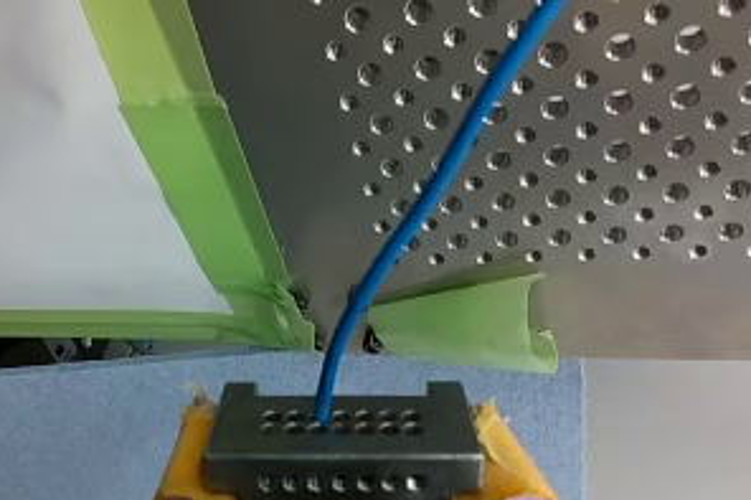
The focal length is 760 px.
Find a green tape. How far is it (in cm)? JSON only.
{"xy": [465, 323], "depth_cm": 34.8}
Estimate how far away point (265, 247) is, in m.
0.35
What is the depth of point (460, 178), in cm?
29.5
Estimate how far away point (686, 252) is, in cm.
29.9
